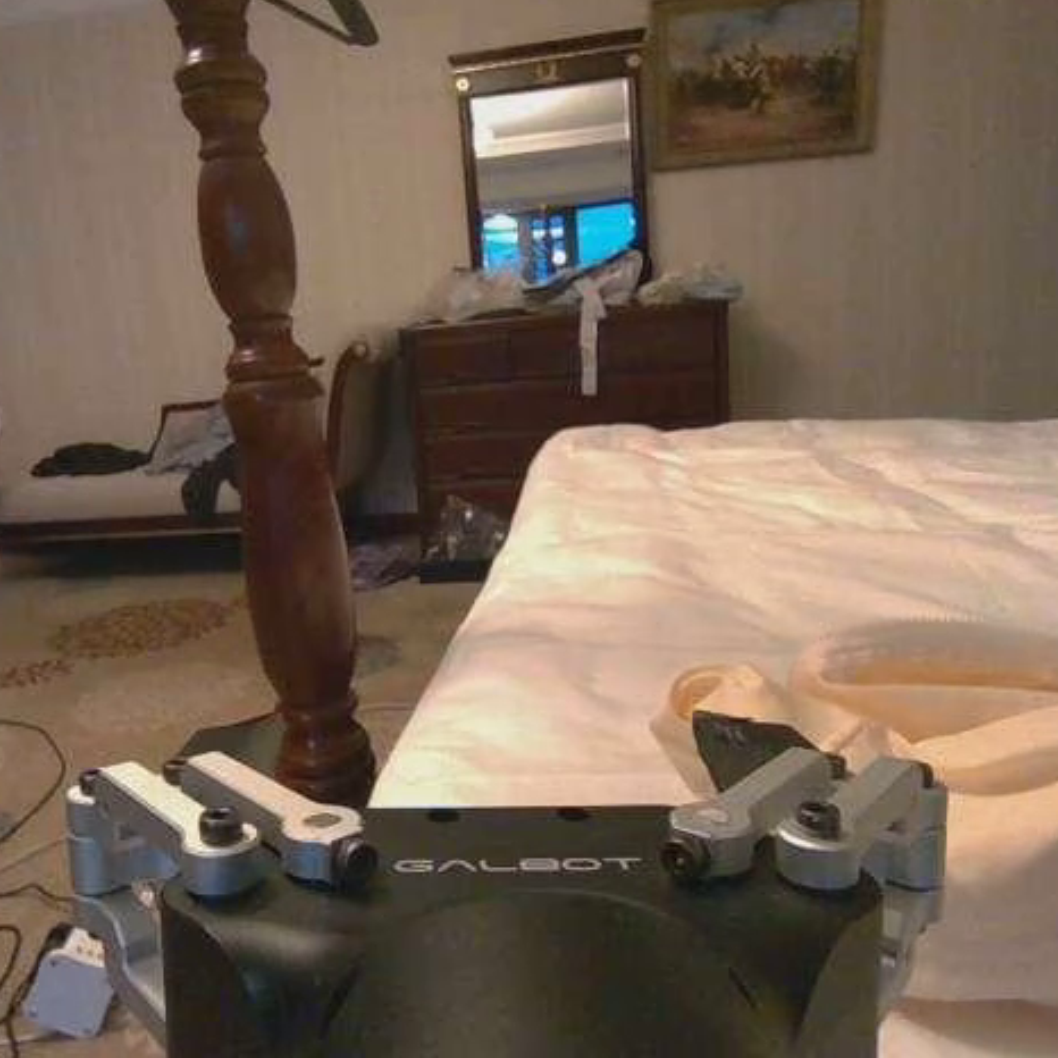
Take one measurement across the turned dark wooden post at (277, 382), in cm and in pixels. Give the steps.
Real span ≈ 7.5 cm
Opposite edges: (226, 390), (312, 378)
Span in pixels = √((312 − 226)² + (390 − 378)²) = 87 px
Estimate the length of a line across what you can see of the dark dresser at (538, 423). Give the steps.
Real span ≈ 114.4 cm
Opposite edges: (415, 437), (726, 404)
Span in pixels = √((726 − 415)² + (437 − 404)²) = 313 px
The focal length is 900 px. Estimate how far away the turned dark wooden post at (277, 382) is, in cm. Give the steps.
Distance = focal length × real span / span in pixels = 900 × 7.5 / 87 = 77.6 cm
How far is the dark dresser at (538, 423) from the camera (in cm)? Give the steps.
Distance = focal length × real span / span in pixels = 900 × 114.4 / 313 = 328.9 cm
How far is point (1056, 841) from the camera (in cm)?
30.9
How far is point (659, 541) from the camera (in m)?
0.91
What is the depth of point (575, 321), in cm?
321.1
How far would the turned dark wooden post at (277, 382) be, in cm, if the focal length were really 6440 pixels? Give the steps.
Distance = focal length × real span / span in pixels = 6440 × 7.5 / 87 = 555.2 cm
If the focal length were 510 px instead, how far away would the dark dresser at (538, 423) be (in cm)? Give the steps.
Distance = focal length × real span / span in pixels = 510 × 114.4 / 313 = 186.4 cm
